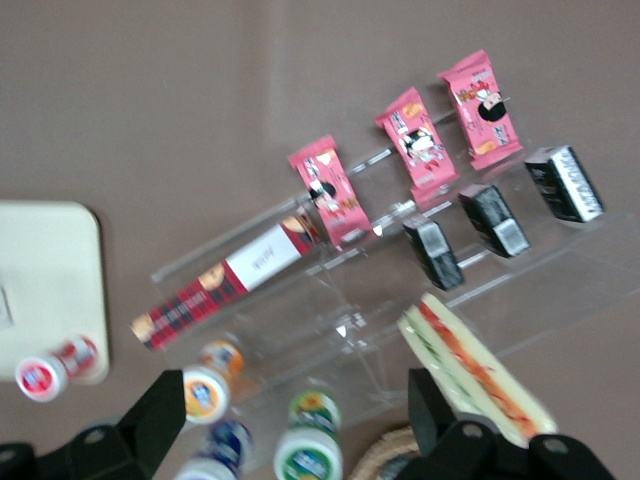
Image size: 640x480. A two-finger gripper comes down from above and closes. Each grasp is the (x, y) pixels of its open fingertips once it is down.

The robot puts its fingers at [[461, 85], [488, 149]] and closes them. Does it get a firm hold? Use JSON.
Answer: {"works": false, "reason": "too_narrow"}

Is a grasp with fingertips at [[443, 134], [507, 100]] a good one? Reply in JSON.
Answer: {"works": true}

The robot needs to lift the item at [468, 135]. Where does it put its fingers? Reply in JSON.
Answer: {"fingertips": [[443, 134], [507, 97]]}

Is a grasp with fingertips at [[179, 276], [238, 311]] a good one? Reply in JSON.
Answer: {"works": true}

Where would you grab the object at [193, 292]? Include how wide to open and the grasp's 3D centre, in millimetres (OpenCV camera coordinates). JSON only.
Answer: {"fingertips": [[212, 258], [243, 301]], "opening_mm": 64, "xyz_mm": [-115, 47, 462]}

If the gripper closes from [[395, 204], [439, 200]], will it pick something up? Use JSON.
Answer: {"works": false, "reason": "slips"}

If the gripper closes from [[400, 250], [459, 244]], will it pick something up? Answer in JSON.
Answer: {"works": true}

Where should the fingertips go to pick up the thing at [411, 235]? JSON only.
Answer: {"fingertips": [[408, 256], [451, 240]]}

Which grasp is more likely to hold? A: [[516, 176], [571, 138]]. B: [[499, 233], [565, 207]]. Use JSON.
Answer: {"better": "A", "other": "finger_hits_object"}

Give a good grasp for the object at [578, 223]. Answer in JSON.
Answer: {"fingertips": [[540, 220], [578, 151]]}

